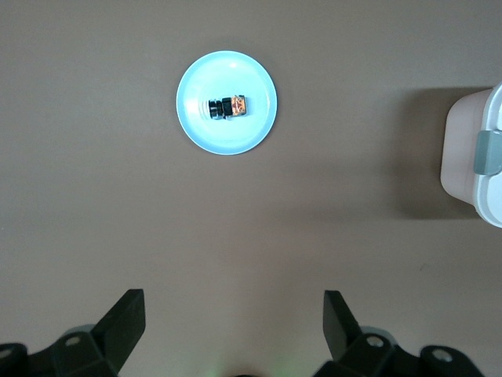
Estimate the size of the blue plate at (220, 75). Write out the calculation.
Actual span ≈ 18.5 cm
Edge pixels: (226, 51), (226, 154)
Span in pixels = 154 - 51 = 103 px
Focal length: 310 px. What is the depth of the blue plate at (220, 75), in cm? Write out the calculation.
Distance from the camera = focal length × actual span / span in pixels = 310 × 18.5 / 103 = 55.7 cm
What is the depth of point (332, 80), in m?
0.570
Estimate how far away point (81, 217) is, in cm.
62.5
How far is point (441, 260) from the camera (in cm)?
64.3
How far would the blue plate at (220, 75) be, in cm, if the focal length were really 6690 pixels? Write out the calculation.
Distance from the camera = focal length × actual span / span in pixels = 6690 × 18.5 / 103 = 1201.6 cm
